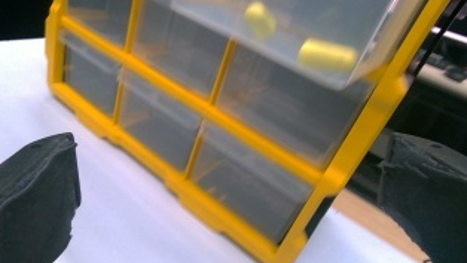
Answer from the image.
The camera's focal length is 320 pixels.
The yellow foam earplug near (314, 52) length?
2.4 centimeters.
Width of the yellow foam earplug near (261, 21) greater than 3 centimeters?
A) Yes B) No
B) No
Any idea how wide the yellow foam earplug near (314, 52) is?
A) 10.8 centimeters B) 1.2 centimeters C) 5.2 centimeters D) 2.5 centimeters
B) 1.2 centimeters
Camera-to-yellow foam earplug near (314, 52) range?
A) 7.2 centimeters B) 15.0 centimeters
B) 15.0 centimeters
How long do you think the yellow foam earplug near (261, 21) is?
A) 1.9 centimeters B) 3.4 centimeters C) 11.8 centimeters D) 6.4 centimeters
A) 1.9 centimeters
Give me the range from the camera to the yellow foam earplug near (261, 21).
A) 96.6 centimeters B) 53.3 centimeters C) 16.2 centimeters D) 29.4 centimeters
C) 16.2 centimeters
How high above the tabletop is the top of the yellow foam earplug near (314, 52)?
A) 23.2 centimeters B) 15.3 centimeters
A) 23.2 centimeters
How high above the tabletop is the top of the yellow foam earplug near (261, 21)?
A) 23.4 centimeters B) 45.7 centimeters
A) 23.4 centimeters
